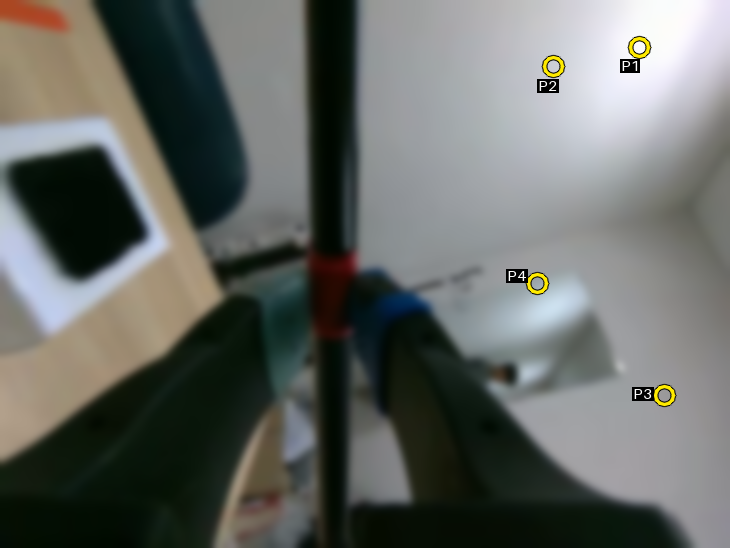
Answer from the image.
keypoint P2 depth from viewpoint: 1.48 m
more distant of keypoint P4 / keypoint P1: keypoint P4
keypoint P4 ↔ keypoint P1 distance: 1.44 m
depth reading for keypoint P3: 2.35 m
